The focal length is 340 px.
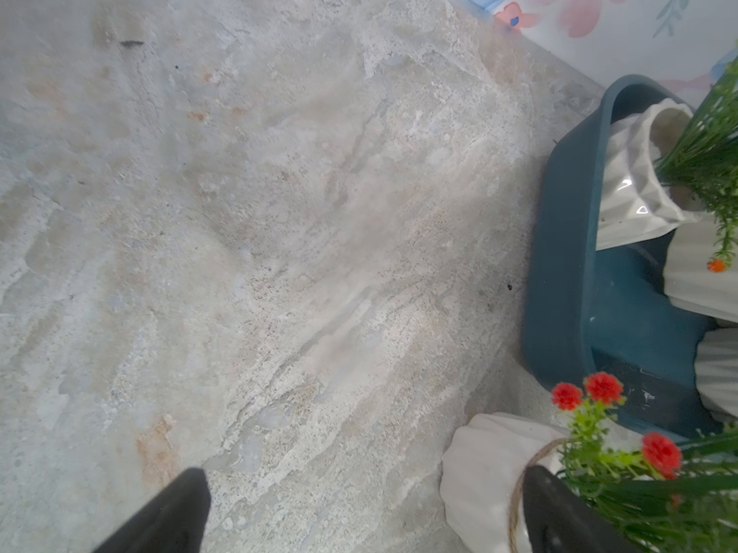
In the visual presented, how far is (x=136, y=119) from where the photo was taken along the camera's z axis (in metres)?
0.211

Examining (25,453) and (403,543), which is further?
(403,543)

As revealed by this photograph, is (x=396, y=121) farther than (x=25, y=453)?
Yes

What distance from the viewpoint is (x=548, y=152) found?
12.73 inches

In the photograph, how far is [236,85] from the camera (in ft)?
0.774

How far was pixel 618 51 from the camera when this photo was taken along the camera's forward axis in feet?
1.179

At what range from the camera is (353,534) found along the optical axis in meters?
0.208

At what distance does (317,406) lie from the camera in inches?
8.46

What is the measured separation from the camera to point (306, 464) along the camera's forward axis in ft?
0.678

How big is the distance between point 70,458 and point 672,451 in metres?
0.260

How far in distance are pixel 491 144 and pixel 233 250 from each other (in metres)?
0.232

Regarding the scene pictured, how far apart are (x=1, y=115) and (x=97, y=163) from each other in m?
0.051

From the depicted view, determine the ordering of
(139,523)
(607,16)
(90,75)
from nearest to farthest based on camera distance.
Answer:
(139,523)
(90,75)
(607,16)

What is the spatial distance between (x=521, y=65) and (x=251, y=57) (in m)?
0.250

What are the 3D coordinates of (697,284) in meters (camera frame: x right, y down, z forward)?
(0.284, 0.007, 0.293)

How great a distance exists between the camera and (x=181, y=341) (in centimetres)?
19.7

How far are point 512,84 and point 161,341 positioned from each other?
35.1cm

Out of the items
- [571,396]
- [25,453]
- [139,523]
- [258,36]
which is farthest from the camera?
[258,36]

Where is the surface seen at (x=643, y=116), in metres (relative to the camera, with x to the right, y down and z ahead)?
(0.195, -0.106, 0.246)

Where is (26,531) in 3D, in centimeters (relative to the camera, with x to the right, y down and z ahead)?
(-17.1, 11.9, 16.0)

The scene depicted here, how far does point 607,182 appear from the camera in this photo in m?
0.254

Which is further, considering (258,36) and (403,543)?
(258,36)

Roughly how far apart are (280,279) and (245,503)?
12.7 cm
